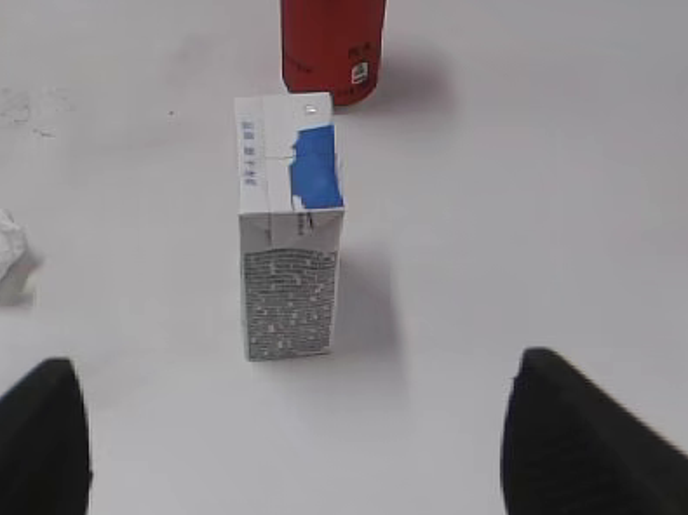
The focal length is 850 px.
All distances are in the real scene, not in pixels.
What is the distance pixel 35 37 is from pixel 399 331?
0.911 ft

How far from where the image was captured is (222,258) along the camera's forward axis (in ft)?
1.259

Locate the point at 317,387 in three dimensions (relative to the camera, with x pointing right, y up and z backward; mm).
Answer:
(-11, -52, -344)

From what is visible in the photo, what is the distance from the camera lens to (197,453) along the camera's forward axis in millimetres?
322

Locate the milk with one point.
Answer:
(288,228)

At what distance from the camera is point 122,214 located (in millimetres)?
397

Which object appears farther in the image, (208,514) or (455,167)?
(455,167)

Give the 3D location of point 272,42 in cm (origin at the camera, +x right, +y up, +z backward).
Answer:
(-4.1, 12.4, -48.9)

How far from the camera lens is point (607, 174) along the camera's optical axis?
1.442 ft

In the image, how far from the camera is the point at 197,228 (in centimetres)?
39.4

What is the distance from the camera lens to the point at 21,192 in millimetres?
405

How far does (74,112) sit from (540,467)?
389 mm

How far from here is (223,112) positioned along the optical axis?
1.481ft

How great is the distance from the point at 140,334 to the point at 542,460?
0.883 ft

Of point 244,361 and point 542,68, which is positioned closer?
point 244,361

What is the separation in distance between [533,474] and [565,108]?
38.6 centimetres

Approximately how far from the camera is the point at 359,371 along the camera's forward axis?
349 mm
